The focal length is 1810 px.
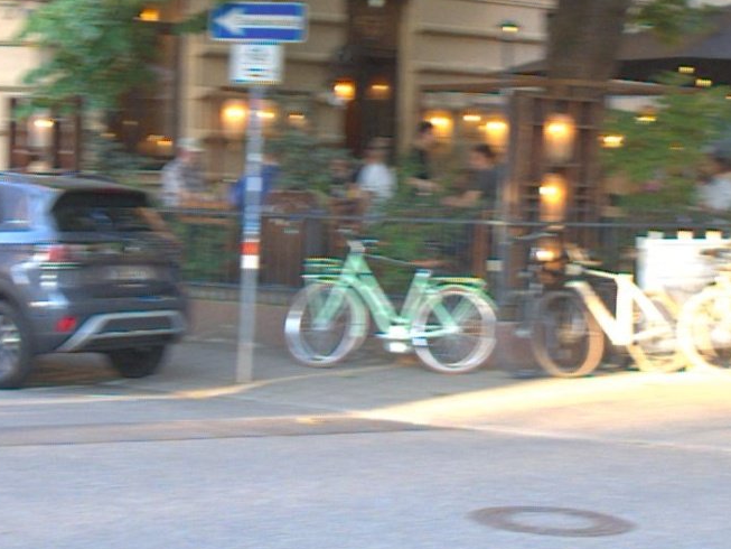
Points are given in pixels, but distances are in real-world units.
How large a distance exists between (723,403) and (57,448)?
5.79 m

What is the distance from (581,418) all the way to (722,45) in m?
8.59

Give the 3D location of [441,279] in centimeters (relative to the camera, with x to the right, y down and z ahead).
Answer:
(64, 3, 1536)

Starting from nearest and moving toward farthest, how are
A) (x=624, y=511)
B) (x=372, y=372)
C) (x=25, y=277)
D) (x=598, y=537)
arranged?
(x=598, y=537) < (x=624, y=511) < (x=25, y=277) < (x=372, y=372)

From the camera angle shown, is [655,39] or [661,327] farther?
[655,39]

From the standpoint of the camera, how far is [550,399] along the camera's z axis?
13.8 meters

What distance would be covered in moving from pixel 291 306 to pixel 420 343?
5.26 ft

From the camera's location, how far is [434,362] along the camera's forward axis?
15.2 metres

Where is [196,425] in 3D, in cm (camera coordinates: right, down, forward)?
(-110, 93, 1176)

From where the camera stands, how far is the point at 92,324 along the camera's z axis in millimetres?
13413

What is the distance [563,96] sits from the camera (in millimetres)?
17646

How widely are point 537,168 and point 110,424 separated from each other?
5404 millimetres

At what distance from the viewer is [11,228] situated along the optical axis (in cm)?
1355

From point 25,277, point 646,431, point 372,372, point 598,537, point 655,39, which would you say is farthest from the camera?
point 655,39

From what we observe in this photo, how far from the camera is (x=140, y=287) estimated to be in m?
13.9

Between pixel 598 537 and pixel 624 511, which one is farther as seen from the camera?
pixel 624 511

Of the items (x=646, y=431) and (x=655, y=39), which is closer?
(x=646, y=431)

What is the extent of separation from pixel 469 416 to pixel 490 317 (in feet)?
7.92

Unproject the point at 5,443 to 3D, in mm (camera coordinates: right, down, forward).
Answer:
(-2089, 928, 10433)

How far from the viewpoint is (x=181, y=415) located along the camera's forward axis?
1223cm

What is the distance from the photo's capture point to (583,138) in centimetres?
1599

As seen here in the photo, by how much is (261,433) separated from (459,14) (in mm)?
13469

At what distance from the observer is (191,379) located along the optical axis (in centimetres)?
1458
